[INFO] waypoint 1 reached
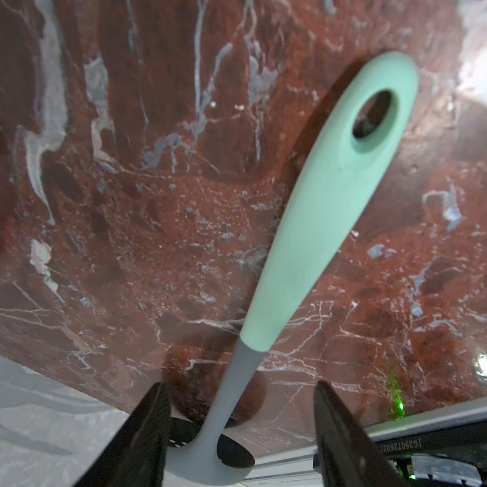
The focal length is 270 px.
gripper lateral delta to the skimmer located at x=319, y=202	0.9 in to the right.
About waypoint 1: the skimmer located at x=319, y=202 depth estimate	3.1 in.
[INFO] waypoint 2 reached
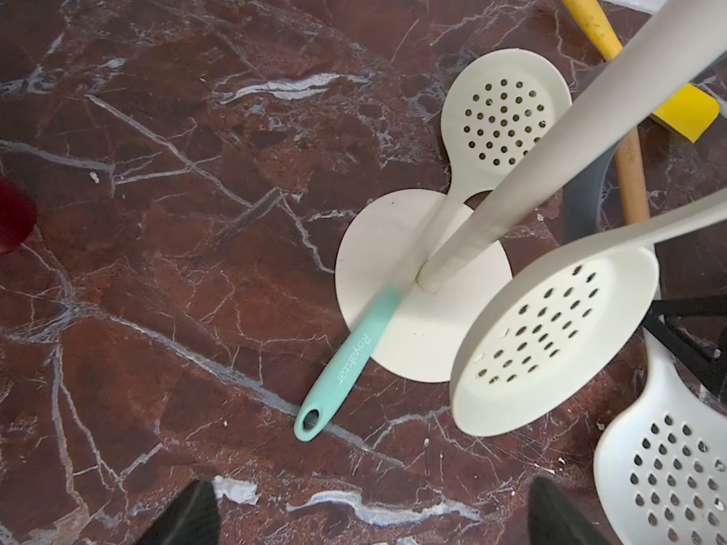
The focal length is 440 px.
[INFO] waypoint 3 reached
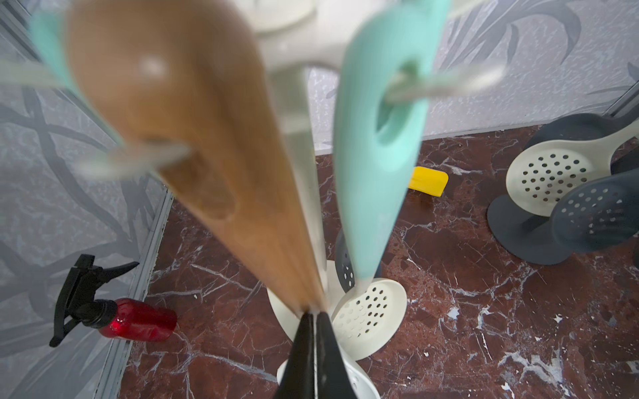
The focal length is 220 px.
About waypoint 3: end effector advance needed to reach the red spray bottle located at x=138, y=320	6.0 in.
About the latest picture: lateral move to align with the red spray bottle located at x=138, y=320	10.2 in to the left.
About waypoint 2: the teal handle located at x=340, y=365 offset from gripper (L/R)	0.9 in to the left.
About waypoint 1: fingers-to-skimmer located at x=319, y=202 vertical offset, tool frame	2.4 in up.
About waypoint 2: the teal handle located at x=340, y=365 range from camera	11.3 in.
